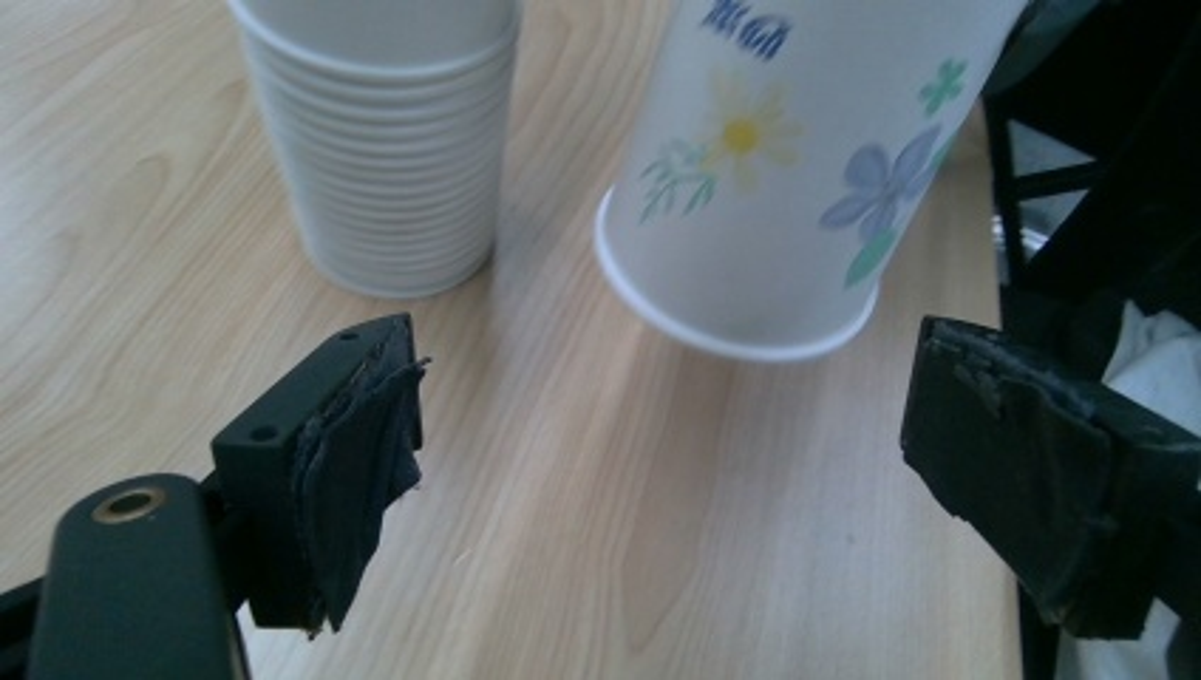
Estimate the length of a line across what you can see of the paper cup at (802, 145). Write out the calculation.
True span ~ 5.1 cm
Opposite edges: (656, 72), (915, 202)
Span in the image = sqrt((915 - 656)**2 + (202 - 72)**2) = 290 px
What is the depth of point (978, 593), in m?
0.210
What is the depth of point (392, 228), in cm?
18.9
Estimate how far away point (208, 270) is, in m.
0.211
